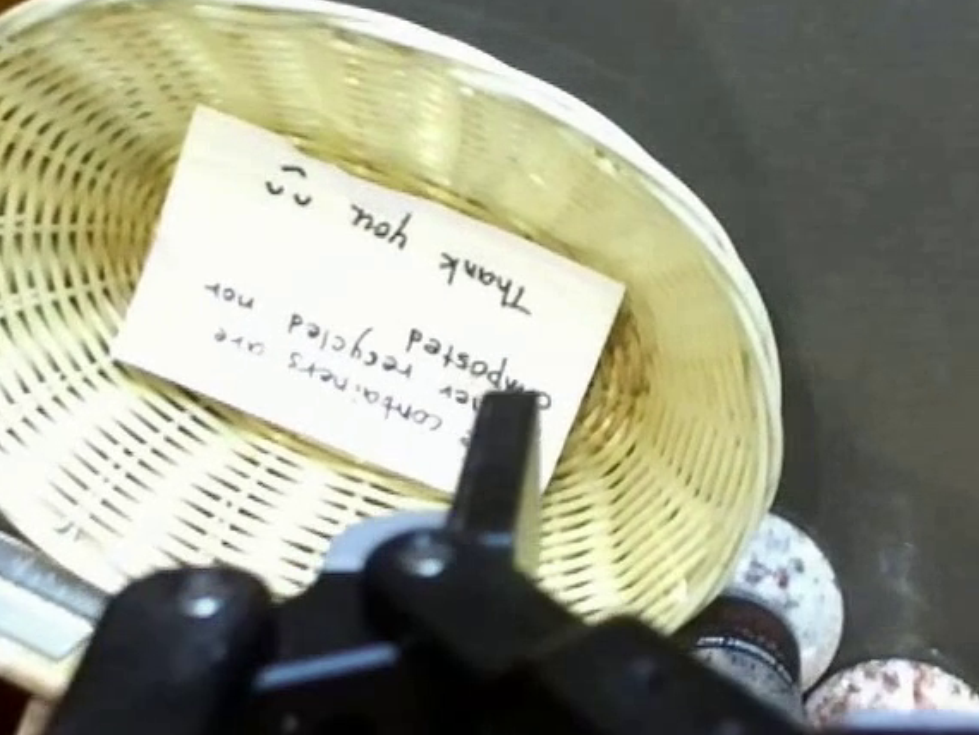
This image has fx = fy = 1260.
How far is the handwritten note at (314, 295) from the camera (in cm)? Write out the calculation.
Physical span: about 12.5 cm
Edge pixels: (155, 230), (580, 403)
Span in pixels = sqrt((580 - 155)^2 + (403 - 230)^2) = 459 px
Distance from the camera = focal length * physical span / span in pixels = 1260 * 12.5 / 459 = 34.3 cm
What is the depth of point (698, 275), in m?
0.31
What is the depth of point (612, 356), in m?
0.35
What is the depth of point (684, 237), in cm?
30.4
